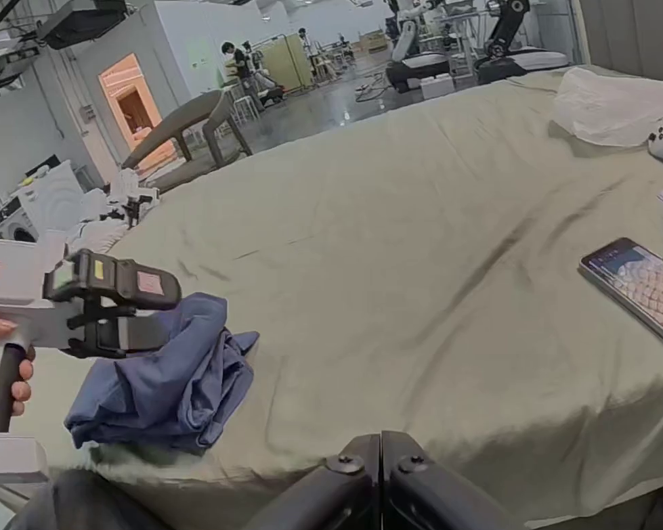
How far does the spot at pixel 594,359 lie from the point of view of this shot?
24.1 centimetres.
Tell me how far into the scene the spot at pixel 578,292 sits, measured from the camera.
30.2 centimetres.
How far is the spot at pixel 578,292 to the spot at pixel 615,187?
22.2 centimetres.
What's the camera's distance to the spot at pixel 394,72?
391.7 centimetres.
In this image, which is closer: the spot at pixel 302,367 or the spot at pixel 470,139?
The spot at pixel 302,367.
